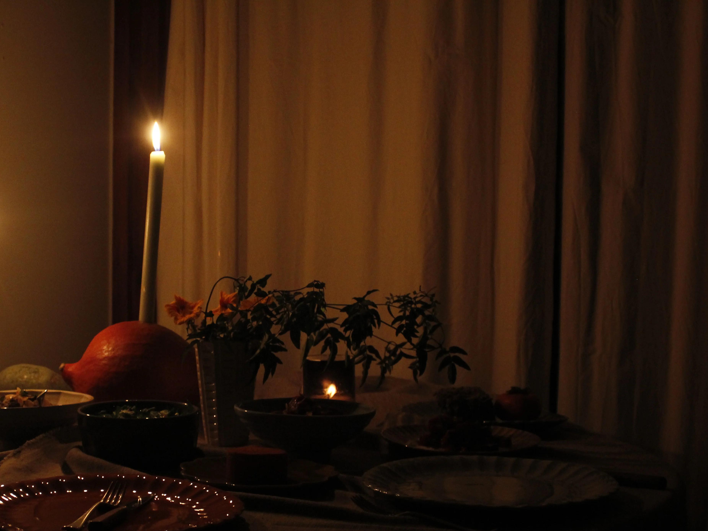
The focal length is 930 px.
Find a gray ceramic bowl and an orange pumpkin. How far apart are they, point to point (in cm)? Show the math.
Gray ceramic bowl: at (305, 426), depth ≈ 108.1 cm
Orange pumpkin: at (135, 365), depth ≈ 136.6 cm
Offset in the image plane ≈ 24.2 cm
Depth offset = 136.6 - 108.1 = 28.5 cm
Total distance = √(offset in the image plane² + depth offset²) = √(24.2² + 28.5²) = 37.4 cm
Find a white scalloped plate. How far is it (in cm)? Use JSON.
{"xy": [488, 481], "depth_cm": 99.9}
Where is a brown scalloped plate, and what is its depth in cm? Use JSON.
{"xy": [86, 490], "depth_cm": 94.6}
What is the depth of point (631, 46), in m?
1.715
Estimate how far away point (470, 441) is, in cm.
113.0
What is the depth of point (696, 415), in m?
1.685
